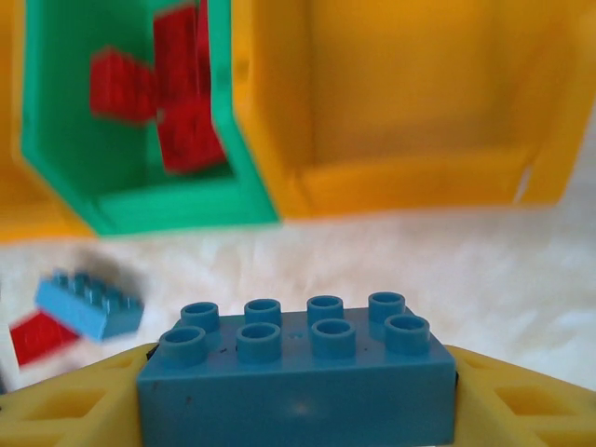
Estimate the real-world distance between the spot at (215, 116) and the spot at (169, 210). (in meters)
About 0.073 meters
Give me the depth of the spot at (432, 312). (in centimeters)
About 18.7 centimeters
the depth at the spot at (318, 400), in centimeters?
About 6.8 centimeters
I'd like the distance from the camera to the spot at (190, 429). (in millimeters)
About 69 millimeters
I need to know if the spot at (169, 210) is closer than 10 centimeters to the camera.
No
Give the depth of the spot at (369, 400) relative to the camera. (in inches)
About 2.7 inches
